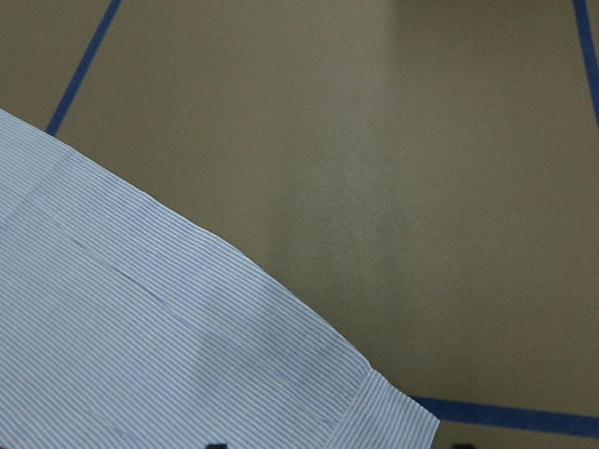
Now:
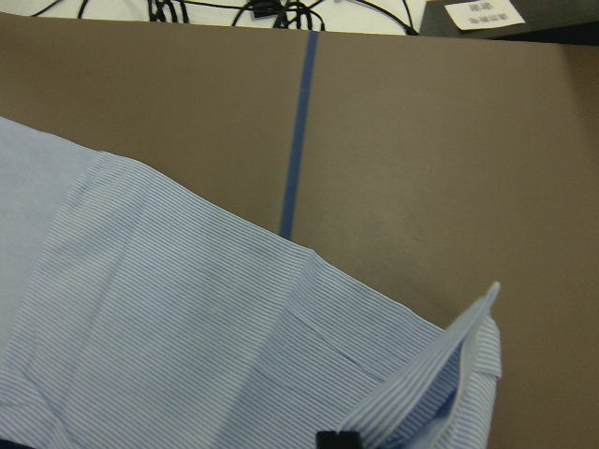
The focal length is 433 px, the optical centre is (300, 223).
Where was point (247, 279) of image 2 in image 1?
out of view
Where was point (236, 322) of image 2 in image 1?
out of view
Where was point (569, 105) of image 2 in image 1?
out of view
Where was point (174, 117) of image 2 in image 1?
out of view
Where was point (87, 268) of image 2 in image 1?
out of view
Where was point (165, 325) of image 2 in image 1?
out of view
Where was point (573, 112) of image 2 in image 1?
out of view
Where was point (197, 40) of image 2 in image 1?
out of view
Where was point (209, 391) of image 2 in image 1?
out of view
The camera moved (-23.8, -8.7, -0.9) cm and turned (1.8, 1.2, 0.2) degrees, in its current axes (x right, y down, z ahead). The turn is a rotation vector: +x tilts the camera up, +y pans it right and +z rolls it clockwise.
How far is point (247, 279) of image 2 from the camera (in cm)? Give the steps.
In image 1: out of view, so can't triangulate
Depth: about 32.6 cm
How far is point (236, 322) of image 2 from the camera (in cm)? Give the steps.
In image 1: out of view, so can't triangulate
Depth: about 31.0 cm
